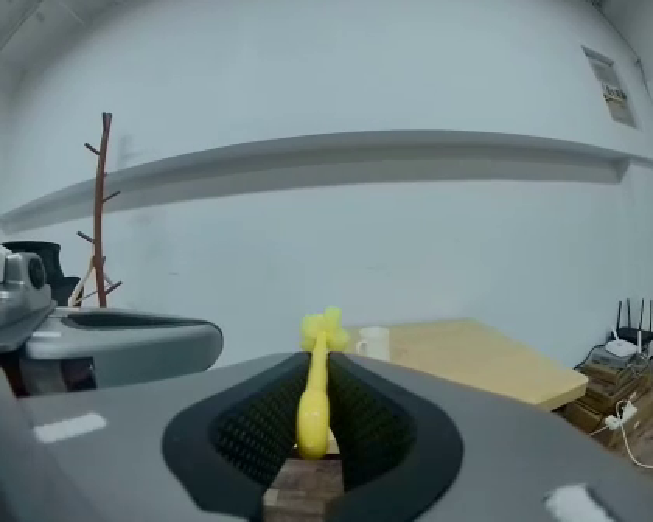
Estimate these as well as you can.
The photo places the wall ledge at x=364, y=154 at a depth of 35.8 inches.
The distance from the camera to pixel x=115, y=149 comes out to 31.6 inches.
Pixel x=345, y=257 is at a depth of 37.0 inches.
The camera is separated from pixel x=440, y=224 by 35.9 inches.
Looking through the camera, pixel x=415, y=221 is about 36.1 inches away.
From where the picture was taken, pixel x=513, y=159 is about 34.3 inches away.
